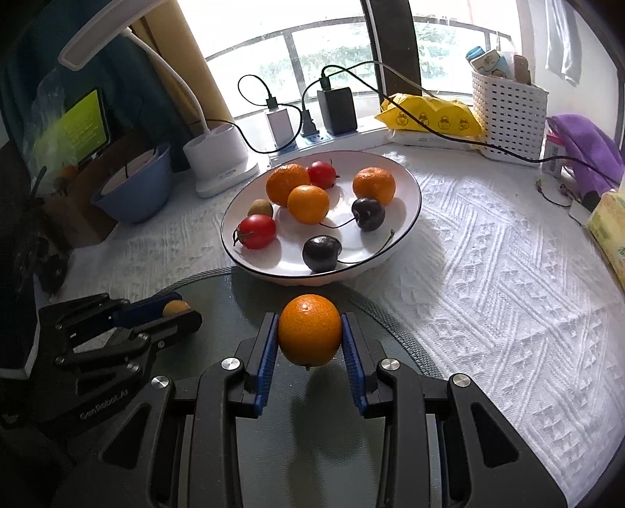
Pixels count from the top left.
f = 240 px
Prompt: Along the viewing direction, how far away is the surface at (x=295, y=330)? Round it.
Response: 11 cm

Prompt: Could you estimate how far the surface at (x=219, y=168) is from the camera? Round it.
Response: 34 cm

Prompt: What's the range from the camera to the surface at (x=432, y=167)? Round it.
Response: 25 cm

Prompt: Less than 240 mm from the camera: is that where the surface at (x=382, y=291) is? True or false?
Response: true

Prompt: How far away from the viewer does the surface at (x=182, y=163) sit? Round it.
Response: 41 cm

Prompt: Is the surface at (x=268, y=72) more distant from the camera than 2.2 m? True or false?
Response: false

